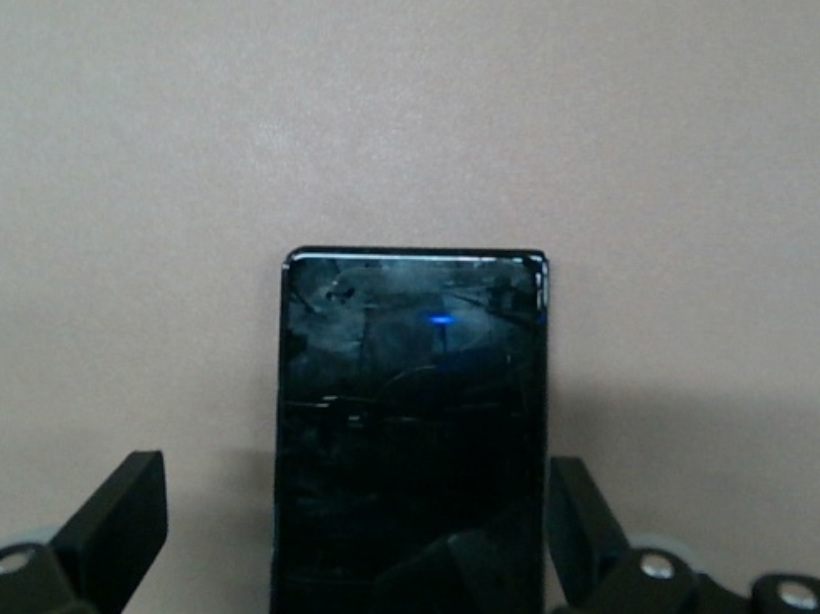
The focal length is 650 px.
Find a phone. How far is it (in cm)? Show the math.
Pixel: (411, 409)
Endpoints: (277, 440), (544, 445)
Size in the image = √((544 − 277)² + (445 − 440)²) = 267 px
Physical size ≈ 7.0 cm
Depth = focal length × physical size / size in the image = 650 × 7.0 / 267 = 17.0 cm
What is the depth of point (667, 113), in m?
0.18
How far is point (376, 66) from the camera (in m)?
0.19
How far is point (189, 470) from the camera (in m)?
0.18
